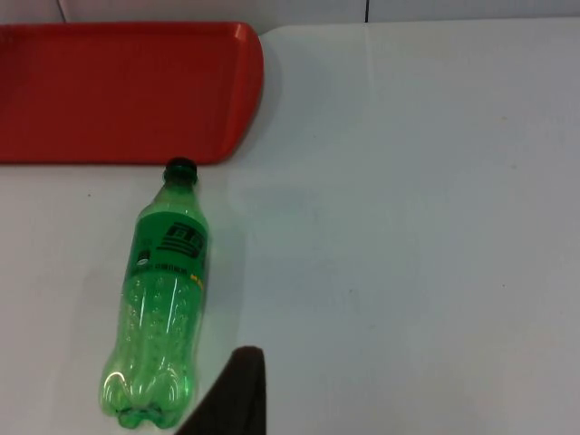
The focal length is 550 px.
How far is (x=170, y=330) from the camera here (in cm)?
39.7

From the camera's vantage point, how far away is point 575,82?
644mm

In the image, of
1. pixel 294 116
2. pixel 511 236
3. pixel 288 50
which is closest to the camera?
pixel 511 236

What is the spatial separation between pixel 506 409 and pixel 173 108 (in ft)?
1.49

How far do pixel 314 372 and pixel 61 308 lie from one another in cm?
21.9

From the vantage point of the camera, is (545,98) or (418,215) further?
(545,98)

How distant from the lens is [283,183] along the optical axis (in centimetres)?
55.3

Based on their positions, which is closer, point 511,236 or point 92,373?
point 92,373

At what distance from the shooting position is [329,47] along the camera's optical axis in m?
0.71

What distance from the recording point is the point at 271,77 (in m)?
0.67

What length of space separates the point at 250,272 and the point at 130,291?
0.11 metres

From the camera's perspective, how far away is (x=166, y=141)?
59.1 centimetres

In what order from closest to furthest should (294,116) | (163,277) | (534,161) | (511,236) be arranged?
(163,277), (511,236), (534,161), (294,116)

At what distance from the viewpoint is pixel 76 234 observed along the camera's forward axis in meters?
0.52

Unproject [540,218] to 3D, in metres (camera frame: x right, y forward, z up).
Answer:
(0.231, 0.513, 0.013)

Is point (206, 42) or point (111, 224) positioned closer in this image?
point (111, 224)

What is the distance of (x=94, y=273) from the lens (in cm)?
48.9

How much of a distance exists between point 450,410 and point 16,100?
0.57 metres

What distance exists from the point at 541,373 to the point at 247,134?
36.8cm

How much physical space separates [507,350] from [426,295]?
74 millimetres

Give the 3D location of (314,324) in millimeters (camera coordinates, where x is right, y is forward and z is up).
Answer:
(21, 449, -75)

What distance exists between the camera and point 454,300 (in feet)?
1.51

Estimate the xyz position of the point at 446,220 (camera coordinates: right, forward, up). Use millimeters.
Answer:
(146, 516, 12)
